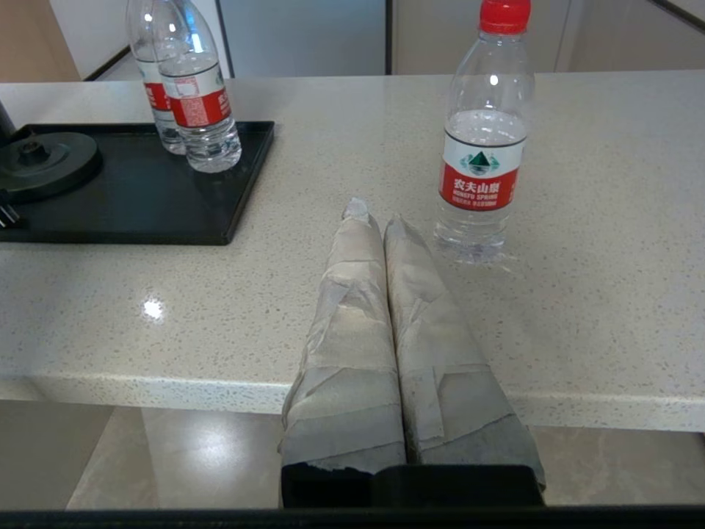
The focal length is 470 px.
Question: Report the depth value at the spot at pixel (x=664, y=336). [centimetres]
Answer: About 36.1 centimetres.

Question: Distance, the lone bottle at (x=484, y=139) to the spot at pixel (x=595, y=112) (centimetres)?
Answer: About 37.9 centimetres.

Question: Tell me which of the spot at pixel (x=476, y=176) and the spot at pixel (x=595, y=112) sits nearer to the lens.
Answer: The spot at pixel (x=476, y=176).

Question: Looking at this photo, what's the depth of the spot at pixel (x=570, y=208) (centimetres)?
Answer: About 47.9 centimetres.

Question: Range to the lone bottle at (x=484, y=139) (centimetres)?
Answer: About 34.1 centimetres.

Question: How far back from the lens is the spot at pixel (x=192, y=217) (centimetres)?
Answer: About 48.1 centimetres.

